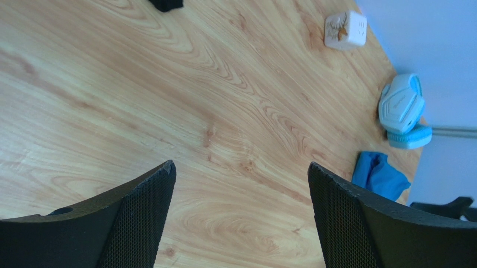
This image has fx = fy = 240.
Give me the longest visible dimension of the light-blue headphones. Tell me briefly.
around 18.6 cm
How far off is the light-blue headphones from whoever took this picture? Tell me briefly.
Depth: 57.4 cm.
